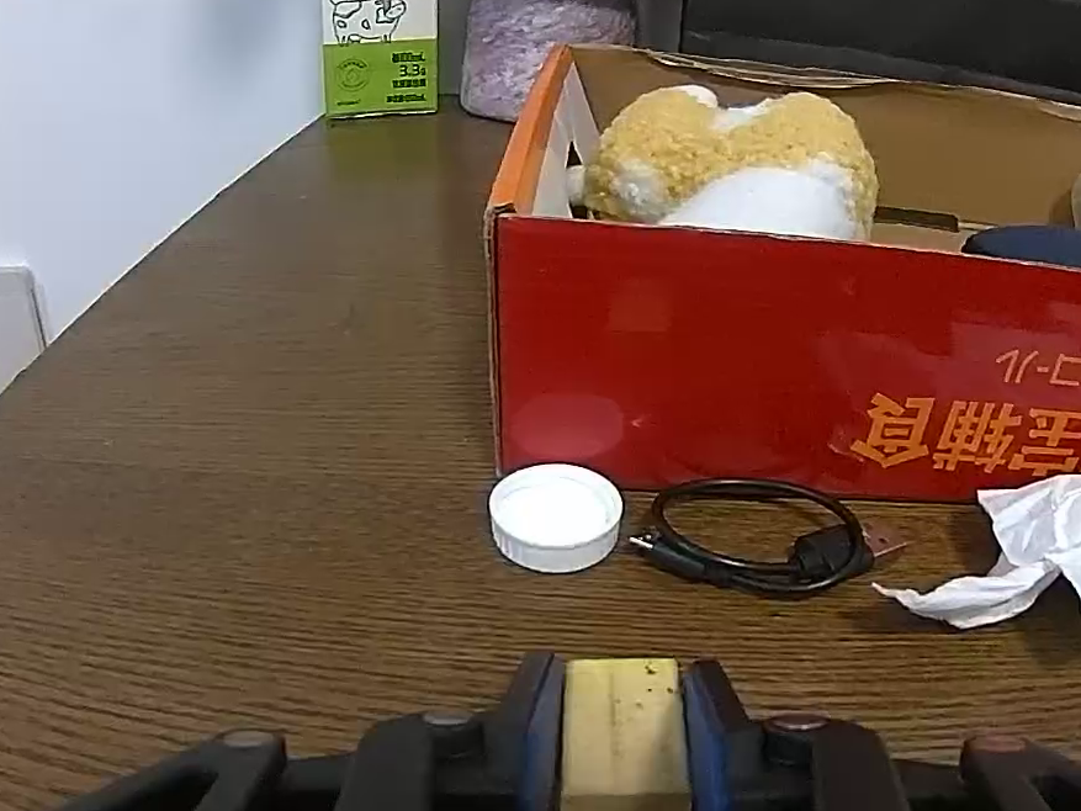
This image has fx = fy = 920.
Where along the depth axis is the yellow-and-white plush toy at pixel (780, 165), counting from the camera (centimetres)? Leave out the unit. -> 26.3
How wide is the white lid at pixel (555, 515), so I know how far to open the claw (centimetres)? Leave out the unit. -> 2.9
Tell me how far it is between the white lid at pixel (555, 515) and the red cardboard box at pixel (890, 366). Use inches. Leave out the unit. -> 3.3
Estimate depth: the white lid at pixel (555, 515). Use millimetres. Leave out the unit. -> 207
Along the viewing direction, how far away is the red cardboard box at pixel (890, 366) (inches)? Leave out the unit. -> 8.1
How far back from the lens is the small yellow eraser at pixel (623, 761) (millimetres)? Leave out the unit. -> 132
